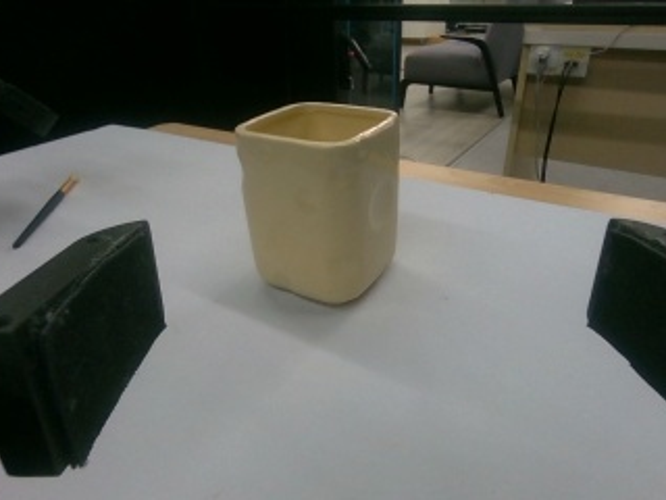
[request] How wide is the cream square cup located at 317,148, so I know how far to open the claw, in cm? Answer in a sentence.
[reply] Side to side, the width of the cream square cup located at 317,148 is about 9.7 centimeters.
